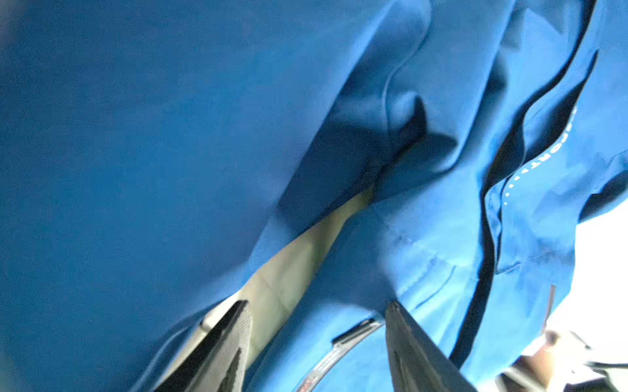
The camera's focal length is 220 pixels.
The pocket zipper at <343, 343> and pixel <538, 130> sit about 17.0 cm from each other.
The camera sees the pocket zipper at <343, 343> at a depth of 10.8 cm.
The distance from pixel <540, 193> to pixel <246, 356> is 21.7 cm.
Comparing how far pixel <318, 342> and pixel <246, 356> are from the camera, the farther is pixel <318, 342>.
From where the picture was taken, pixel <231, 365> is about 7.0 cm away.
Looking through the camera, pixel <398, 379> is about 8.2 cm away.
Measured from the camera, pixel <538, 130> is 14.0 cm away.
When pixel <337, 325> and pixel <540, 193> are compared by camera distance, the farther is pixel <540, 193>.
